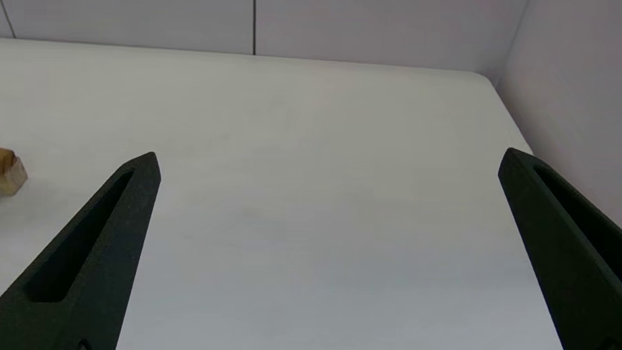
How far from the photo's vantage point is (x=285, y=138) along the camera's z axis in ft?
1.77

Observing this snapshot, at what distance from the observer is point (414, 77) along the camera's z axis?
701mm

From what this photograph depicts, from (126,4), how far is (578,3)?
0.60 m

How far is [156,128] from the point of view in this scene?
1.761 feet

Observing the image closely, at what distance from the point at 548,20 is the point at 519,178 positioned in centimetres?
57.4

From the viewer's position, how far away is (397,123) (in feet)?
1.94

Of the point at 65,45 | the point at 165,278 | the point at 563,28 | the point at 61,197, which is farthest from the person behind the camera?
the point at 65,45

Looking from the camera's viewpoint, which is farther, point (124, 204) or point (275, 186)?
point (275, 186)

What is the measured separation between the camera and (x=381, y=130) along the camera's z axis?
572 millimetres

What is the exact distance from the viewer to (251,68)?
2.232 ft

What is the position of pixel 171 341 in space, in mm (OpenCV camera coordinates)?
(-104, 123, 317)

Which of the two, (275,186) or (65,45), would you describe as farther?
(65,45)

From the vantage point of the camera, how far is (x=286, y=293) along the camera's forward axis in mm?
361

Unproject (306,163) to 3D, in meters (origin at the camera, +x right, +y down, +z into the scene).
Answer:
(-0.006, -0.013, 0.504)

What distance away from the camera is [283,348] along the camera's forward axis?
0.32 meters

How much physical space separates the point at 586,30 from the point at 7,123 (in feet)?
2.26

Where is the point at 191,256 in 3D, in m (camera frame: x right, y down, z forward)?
(-0.107, 0.072, 0.383)

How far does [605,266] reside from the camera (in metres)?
0.09

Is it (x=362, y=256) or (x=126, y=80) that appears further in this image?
(x=126, y=80)

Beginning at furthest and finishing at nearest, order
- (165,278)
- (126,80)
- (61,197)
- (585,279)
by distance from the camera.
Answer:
(126,80) → (61,197) → (165,278) → (585,279)

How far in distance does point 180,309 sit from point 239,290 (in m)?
0.05

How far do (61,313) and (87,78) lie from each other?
2.102 feet

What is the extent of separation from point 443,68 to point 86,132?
539 millimetres
